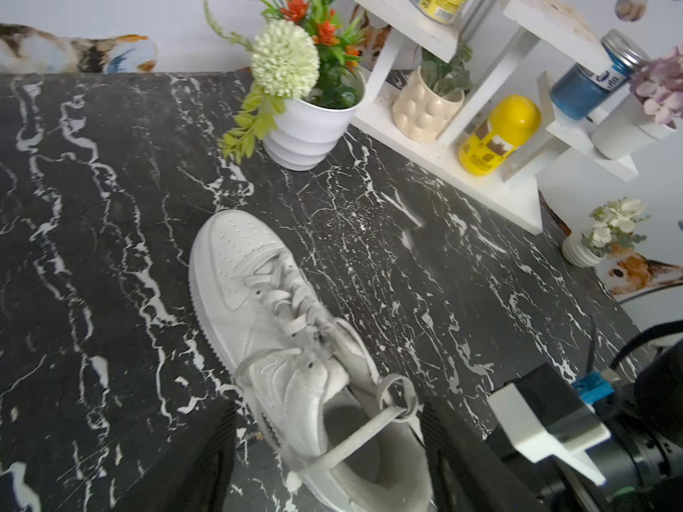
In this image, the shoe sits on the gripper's left.
